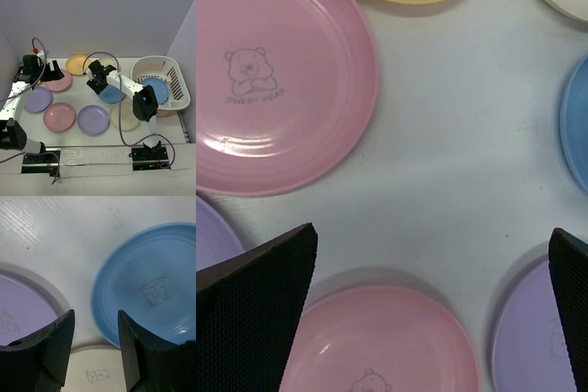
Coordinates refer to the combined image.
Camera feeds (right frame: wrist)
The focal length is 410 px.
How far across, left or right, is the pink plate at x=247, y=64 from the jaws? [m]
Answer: In the left-right direction, the pink plate at x=247, y=64 is displaced from the claw by 0.155 m to the left.
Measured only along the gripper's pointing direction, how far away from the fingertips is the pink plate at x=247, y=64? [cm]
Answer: The approach depth from the fingertips to the pink plate at x=247, y=64 is about 19.4 cm.
